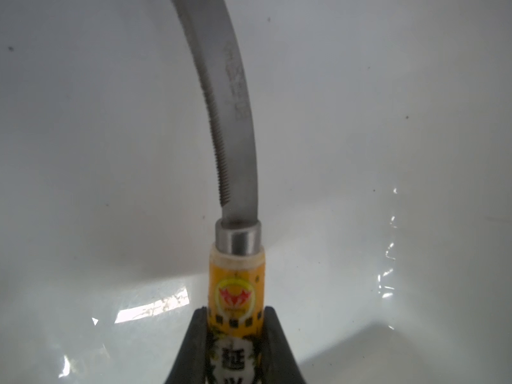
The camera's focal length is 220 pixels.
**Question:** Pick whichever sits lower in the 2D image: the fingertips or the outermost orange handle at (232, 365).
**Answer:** the outermost orange handle at (232, 365)

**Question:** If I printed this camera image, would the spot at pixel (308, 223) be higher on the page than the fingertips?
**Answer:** yes

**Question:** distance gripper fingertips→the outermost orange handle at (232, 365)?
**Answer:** roughly 2.9 cm

